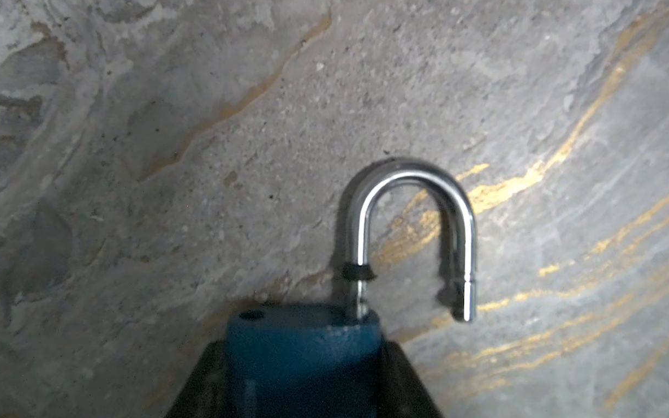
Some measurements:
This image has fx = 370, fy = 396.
Can you tell how far the blue padlock at (302,400) is from the camera?
82 mm or so.
How far from the camera would you say point (63,227) is?
I'd estimate 102 mm.
Give me the range from the camera to point (203,364).
About 84 mm from the camera.
Could you estimate how far point (33,150) is from the camera?
About 99 mm.
Distance of point (22,314) from camera < 200 mm?
yep
So how far away from us is point (79,225) in this picture?
Maybe 102 mm.
Are the camera and point (16,26) less than 44 mm apart?
nope
Camera-to-point (323,114) range?
Close to 95 mm.
